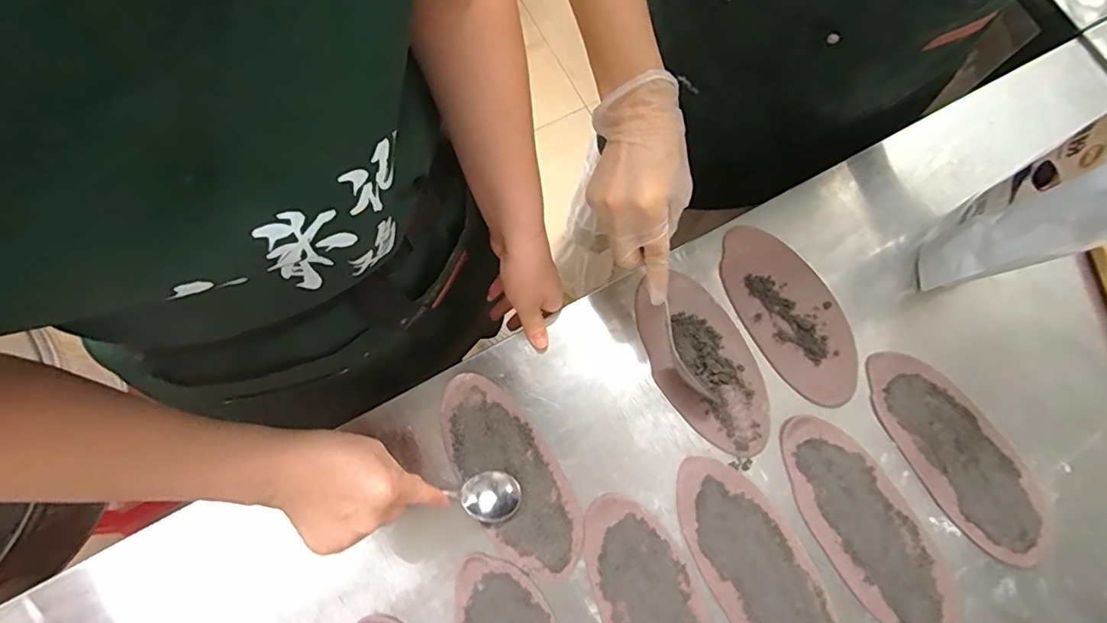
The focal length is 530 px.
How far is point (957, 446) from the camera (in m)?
0.483
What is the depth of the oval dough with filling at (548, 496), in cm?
48.5
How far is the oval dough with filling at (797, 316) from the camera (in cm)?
51.9
